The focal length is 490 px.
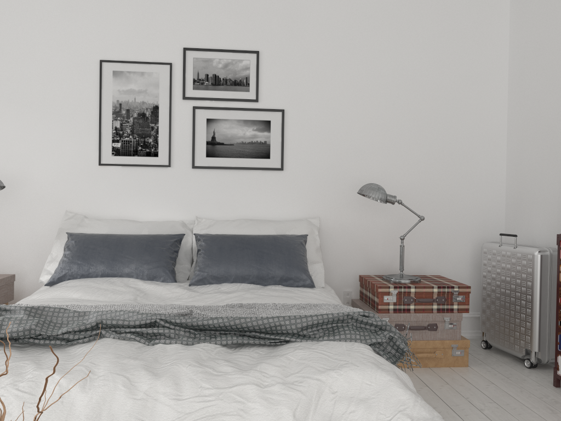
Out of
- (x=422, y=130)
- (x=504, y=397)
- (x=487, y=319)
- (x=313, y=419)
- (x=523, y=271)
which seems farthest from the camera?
(x=422, y=130)

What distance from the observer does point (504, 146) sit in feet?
13.3

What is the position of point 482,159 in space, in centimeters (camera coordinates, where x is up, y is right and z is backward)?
(43, 168, -404)

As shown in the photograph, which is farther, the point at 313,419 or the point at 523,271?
the point at 523,271

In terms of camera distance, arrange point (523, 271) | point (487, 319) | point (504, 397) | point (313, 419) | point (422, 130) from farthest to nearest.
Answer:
point (422, 130)
point (487, 319)
point (523, 271)
point (504, 397)
point (313, 419)

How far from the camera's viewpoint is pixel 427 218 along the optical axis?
4.01m

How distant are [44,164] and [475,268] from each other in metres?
3.56

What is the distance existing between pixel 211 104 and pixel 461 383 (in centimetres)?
266

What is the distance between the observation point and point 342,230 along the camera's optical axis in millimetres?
3944

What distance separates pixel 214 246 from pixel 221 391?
1.76 m

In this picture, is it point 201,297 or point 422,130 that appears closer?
point 201,297

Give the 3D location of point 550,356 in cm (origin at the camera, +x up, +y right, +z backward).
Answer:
(-98, 181, -326)

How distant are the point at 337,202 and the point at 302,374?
237cm

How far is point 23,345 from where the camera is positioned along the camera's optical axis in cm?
197

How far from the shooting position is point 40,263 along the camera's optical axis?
3.73 meters

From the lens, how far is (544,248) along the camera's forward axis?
129 inches

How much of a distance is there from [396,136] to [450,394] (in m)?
2.03

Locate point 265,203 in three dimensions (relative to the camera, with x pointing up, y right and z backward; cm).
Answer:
(6, -12, -388)

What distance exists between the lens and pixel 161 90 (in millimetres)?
3786

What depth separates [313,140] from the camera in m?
3.91

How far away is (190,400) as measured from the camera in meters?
1.56

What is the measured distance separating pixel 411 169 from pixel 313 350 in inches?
98.6

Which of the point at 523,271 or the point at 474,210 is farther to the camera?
the point at 474,210
